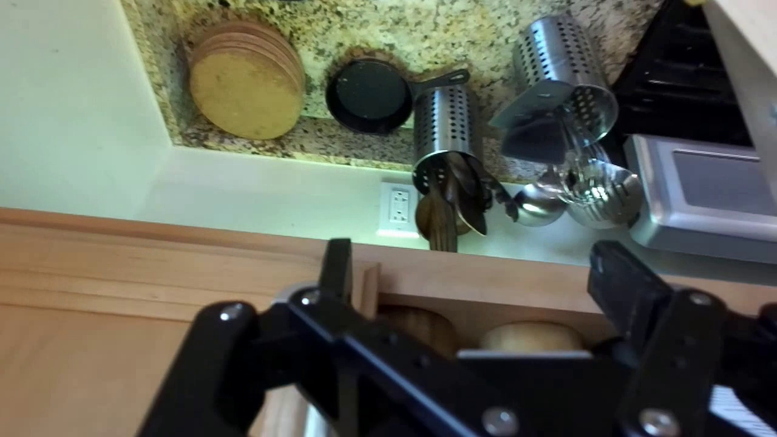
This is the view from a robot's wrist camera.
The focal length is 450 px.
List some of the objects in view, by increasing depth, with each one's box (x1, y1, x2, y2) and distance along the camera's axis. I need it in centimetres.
metal slotted spoon: [567, 163, 644, 229], 64.1 cm
perforated metal utensil holder: [513, 15, 618, 140], 64.8 cm
metal ladle: [514, 168, 567, 227], 65.4 cm
perforated metal utensil holder: [413, 84, 482, 195], 73.7 cm
round tan coaster: [189, 48, 303, 139], 74.4 cm
white electrical outlet: [378, 182, 419, 238], 78.4 cm
small black skillet: [325, 58, 470, 135], 81.5 cm

